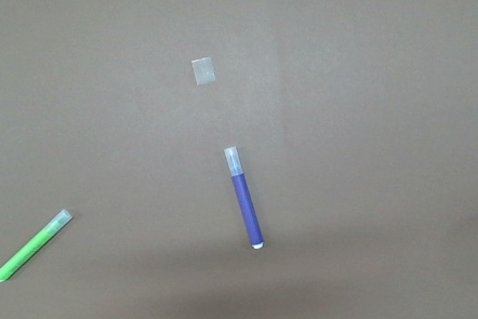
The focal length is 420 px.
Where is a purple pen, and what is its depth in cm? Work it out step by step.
Pixel: (231, 154)
Edge pixels: (229, 147), (259, 248)
Size in pixels = √((259 - 229)² + (248 - 147)²) = 105 px
Actual size ≈ 13.1 cm
Depth = focal length × actual size / size in pixels = 420 × 13.1 / 105 = 52.4 cm
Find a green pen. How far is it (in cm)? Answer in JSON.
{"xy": [64, 216], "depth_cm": 53.5}
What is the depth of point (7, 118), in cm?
52.5
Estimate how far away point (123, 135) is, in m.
0.526
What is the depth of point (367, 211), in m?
0.534
